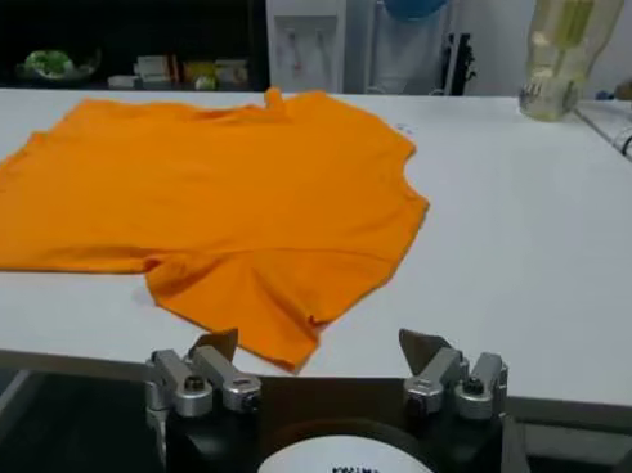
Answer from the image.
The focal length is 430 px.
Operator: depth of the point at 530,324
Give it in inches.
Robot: 13
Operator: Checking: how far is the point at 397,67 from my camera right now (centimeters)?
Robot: 201
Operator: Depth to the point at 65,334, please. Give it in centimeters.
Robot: 31
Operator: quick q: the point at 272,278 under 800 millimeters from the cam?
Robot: Yep
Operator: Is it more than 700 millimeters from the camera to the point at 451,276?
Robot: Nope
